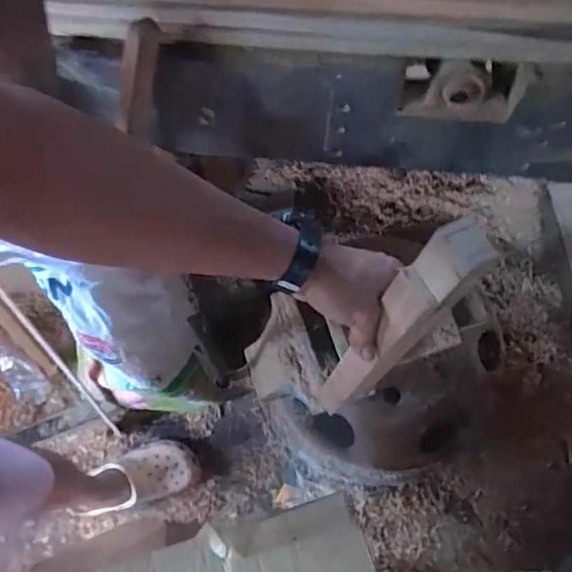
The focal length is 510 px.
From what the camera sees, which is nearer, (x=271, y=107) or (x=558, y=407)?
(x=271, y=107)

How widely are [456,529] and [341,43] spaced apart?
1031mm

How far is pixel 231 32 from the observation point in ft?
1.913

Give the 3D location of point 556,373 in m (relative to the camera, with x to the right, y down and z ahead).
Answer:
(0.650, 0.210, 1.215)

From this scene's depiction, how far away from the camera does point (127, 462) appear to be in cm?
114.3

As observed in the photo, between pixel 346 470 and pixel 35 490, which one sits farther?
pixel 346 470

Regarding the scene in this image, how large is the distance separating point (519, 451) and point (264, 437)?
58.8cm

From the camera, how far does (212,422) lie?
3.951ft

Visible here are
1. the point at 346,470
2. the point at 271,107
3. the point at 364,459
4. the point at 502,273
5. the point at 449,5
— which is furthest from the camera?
the point at 502,273

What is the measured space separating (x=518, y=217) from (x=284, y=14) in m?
1.050

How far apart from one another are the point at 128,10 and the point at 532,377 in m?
1.130

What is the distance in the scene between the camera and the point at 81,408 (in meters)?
1.185

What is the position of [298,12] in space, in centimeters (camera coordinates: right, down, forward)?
(1.4, -30.3, 56.0)

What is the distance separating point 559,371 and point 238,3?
1.099 metres

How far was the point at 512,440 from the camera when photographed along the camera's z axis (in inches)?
46.13

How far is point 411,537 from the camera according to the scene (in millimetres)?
1114

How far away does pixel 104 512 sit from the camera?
1.131 m

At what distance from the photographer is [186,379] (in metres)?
0.937

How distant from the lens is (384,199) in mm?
1334

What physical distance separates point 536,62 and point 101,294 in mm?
616

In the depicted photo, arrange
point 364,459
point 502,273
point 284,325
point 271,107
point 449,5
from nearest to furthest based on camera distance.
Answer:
point 449,5, point 271,107, point 284,325, point 364,459, point 502,273

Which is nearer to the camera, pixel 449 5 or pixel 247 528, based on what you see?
pixel 449 5

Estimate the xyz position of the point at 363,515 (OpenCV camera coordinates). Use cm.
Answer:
(17.3, 51.2, 112.7)
